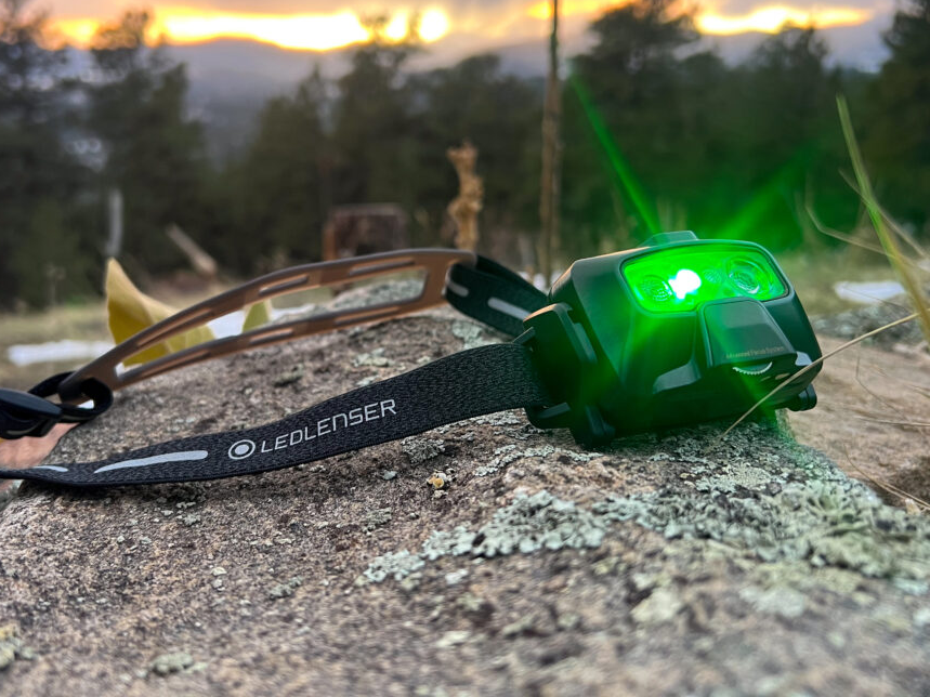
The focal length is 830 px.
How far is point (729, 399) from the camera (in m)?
0.195
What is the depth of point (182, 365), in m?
0.315
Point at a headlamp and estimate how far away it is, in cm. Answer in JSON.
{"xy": [552, 365], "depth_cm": 20.8}
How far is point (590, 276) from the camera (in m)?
0.200
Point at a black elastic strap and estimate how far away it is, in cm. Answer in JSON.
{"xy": [295, 432], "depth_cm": 21.9}
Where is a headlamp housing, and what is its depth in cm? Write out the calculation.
Position in the image: (670, 338)
Opposite edges: (535, 358), (806, 318)
Size in pixels = √((806 − 535)² + (358 − 318)²) = 274 px
Real size ≈ 6.4 cm
Distance from the camera = focal length × real size / size in pixels = 830 × 6.4 / 274 = 19.4 cm
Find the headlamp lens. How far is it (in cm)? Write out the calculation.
Position in the image: (702, 276)
Opposite edges: (626, 280), (780, 274)
Size in pixels = √((780 − 626)² + (280 − 274)²) = 154 px
Real size ≈ 3.7 cm
Distance from the camera = focal length × real size / size in pixels = 830 × 3.7 / 154 = 19.9 cm
